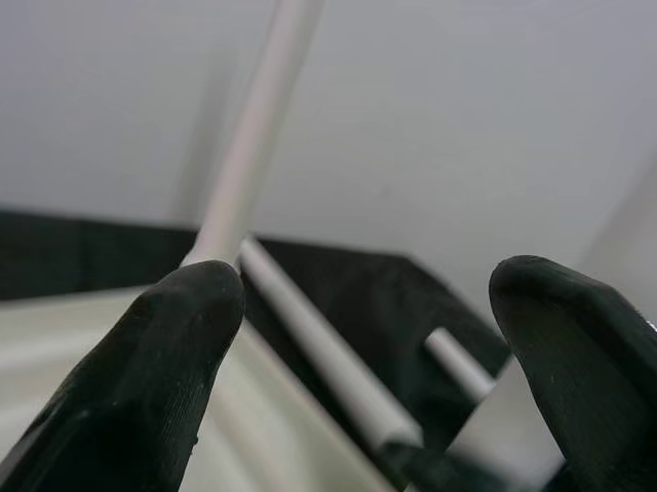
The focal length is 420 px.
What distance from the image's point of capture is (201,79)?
0.44 meters

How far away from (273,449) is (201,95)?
1.173ft

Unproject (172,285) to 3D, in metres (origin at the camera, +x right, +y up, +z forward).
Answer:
(-0.030, -0.008, 0.077)

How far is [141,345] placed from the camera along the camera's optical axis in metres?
0.06

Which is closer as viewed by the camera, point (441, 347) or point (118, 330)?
point (118, 330)

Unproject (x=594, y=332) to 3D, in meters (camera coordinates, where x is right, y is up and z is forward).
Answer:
(0.042, -0.014, 0.068)

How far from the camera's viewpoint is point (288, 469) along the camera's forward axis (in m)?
0.28

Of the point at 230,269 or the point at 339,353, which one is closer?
the point at 230,269

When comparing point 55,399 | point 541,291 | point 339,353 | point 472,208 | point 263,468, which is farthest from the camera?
point 472,208

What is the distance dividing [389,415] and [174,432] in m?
0.29

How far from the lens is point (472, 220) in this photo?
0.83 meters

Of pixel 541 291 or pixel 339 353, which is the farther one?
pixel 339 353

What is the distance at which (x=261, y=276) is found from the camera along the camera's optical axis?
1.495ft

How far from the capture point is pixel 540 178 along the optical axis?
2.723 feet

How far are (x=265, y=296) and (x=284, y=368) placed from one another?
0.10m

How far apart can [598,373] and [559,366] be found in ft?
0.04

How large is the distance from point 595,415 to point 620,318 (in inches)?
0.67

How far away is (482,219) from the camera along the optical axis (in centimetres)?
83.3

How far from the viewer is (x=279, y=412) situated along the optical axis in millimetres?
306

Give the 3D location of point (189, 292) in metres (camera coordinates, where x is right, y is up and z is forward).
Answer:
(-0.026, -0.009, 0.075)

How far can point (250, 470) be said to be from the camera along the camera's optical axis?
0.891ft

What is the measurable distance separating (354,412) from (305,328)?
98 millimetres

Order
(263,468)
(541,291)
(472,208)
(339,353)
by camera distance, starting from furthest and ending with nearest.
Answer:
(472,208) → (339,353) → (263,468) → (541,291)
